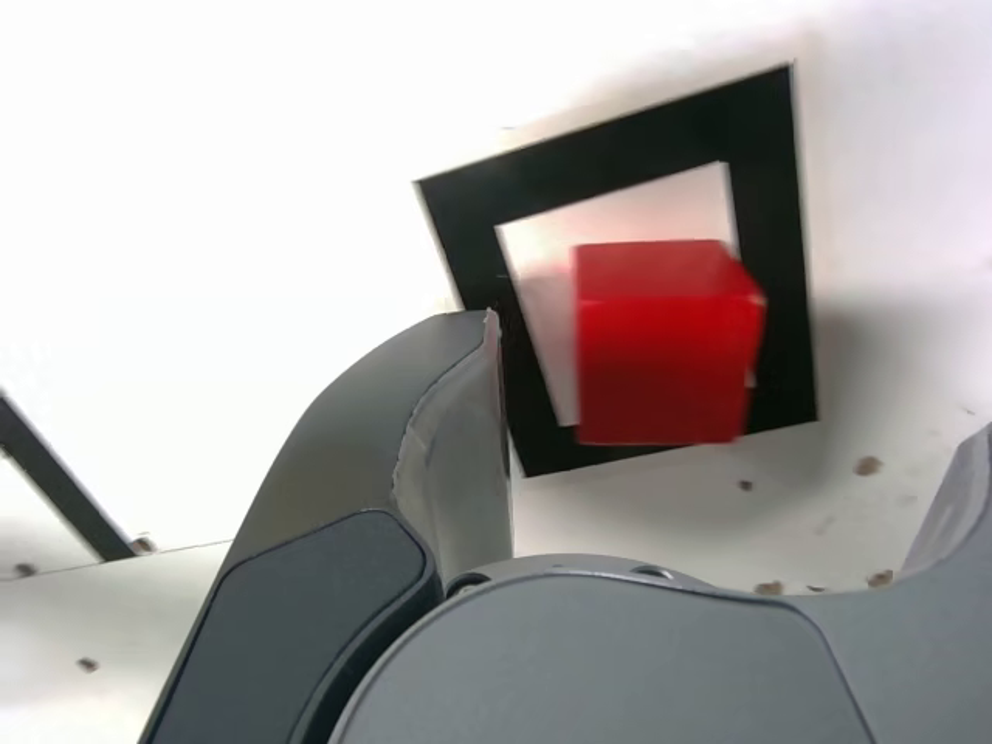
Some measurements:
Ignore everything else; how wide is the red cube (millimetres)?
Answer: around 40 millimetres
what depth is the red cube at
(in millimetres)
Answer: around 134 millimetres
